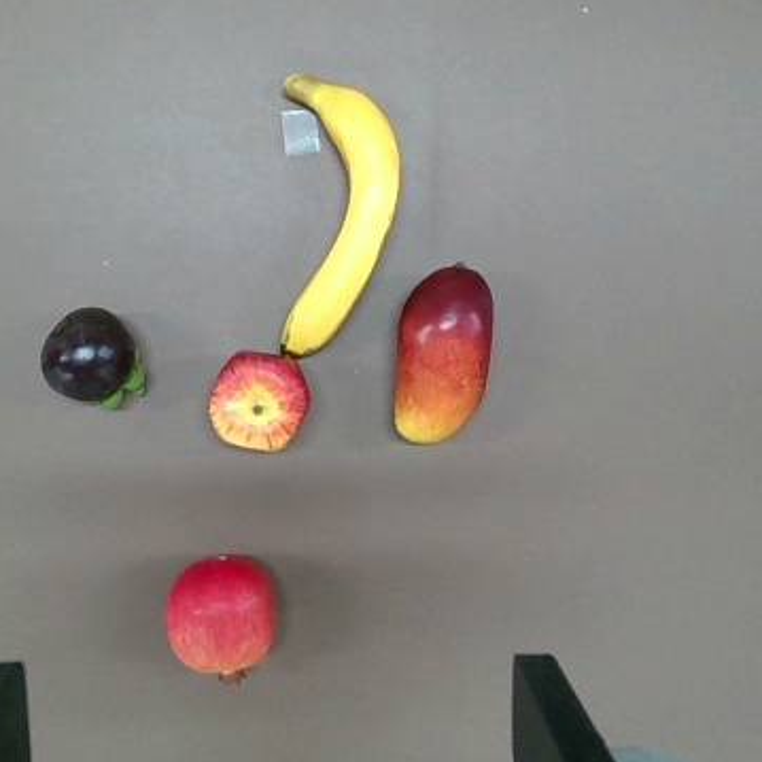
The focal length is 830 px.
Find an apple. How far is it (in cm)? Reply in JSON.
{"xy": [260, 402], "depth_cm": 53.0}
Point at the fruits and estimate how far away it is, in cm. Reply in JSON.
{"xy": [221, 614], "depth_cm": 53.7}
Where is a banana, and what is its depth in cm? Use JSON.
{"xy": [351, 221], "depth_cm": 54.7}
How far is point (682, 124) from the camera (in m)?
0.578
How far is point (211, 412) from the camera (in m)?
0.533
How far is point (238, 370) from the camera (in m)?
0.532
